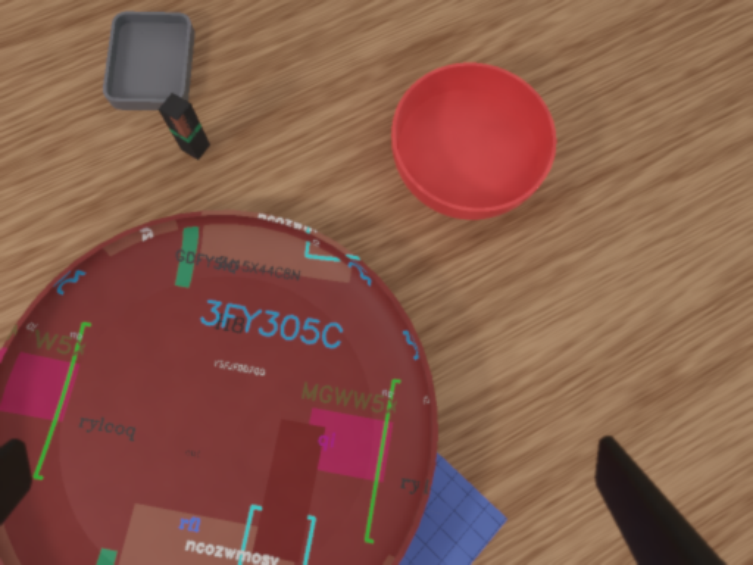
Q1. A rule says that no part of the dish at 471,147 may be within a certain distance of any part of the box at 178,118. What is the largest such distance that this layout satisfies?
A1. approximately 125 mm

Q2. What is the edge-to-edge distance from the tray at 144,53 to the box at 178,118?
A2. approximately 23 mm

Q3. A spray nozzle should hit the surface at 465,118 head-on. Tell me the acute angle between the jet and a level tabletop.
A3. approximately 90 deg

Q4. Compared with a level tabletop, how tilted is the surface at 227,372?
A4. approximately 0 deg

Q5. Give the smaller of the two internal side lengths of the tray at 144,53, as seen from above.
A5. approximately 51 mm

